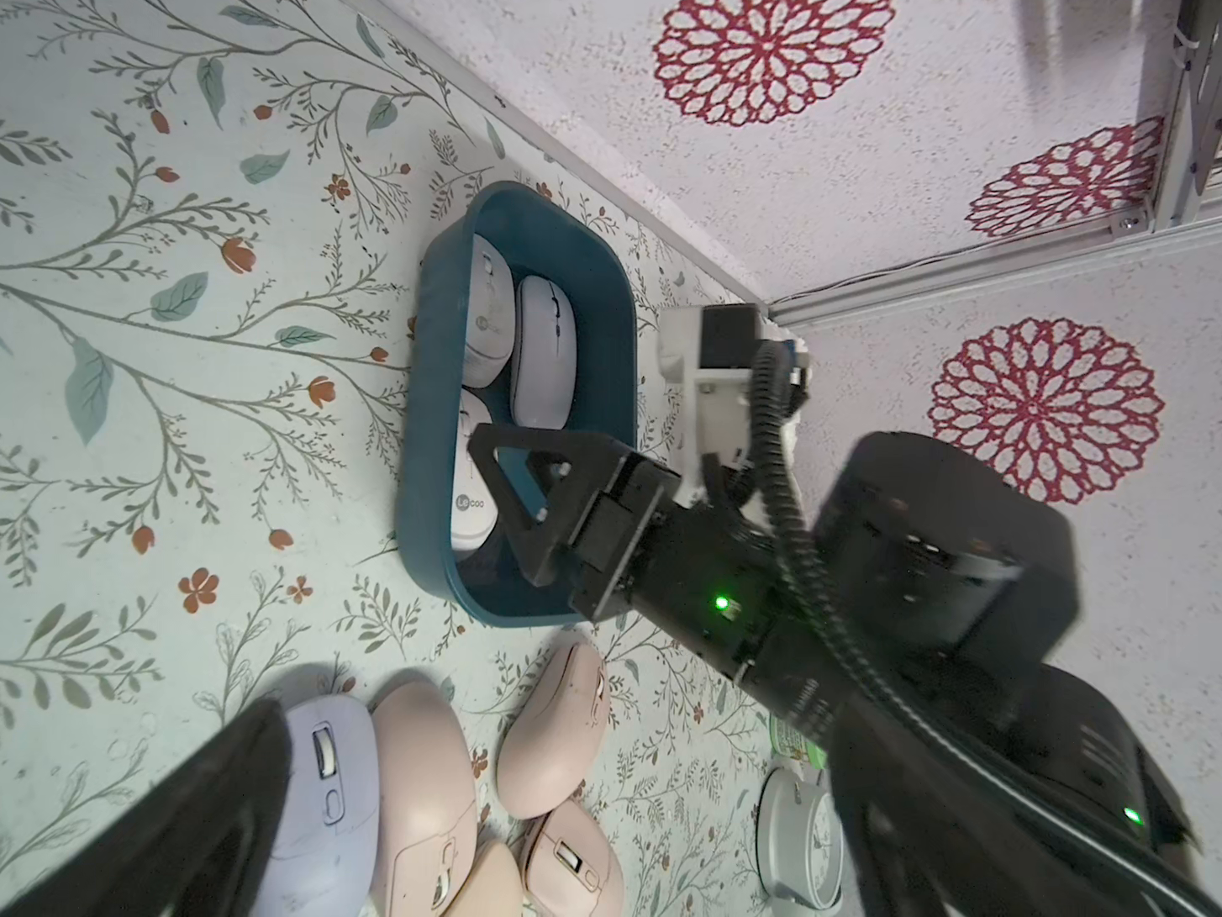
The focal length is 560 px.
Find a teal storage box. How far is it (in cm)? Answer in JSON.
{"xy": [548, 246], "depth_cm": 40.7}
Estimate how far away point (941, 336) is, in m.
0.739
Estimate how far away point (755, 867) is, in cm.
58.0
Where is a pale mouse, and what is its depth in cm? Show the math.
Pixel: (559, 729)
Endpoints: (521, 712), (596, 755)
Apparent span = sqrt((596 - 521)^2 + (755 - 712)^2) = 86 px
Real span: about 5.7 cm
Depth = focal length * real span / apparent span = 560 * 5.7 / 86 = 37.1 cm
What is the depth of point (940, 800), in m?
0.069
